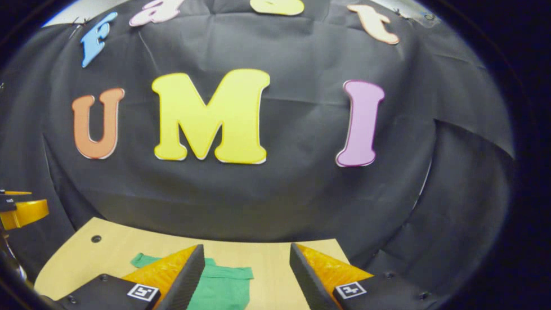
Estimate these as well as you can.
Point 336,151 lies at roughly 20.8 inches from the camera.
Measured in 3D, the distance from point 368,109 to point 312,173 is 11.9 inches.
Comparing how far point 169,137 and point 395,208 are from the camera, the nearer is point 169,137.
